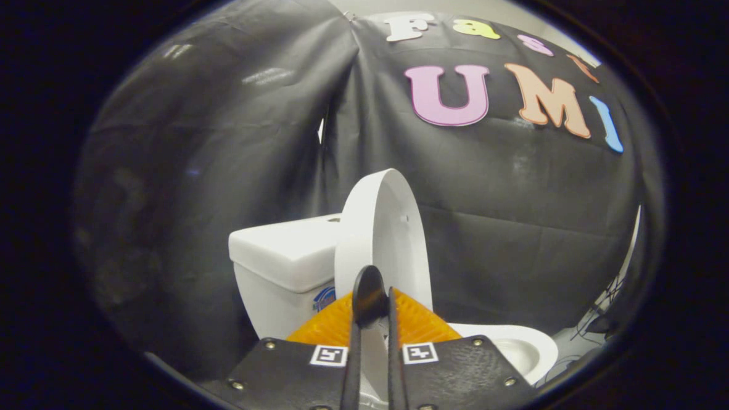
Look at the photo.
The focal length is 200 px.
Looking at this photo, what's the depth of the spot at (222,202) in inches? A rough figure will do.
15

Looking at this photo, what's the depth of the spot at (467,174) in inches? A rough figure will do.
23

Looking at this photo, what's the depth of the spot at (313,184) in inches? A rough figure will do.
24

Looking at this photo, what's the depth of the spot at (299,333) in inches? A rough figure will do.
3

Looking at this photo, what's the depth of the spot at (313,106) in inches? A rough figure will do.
22

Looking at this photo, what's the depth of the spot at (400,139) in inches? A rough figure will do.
27

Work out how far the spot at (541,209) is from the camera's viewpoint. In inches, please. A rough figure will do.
18

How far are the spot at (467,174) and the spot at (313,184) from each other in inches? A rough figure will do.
19

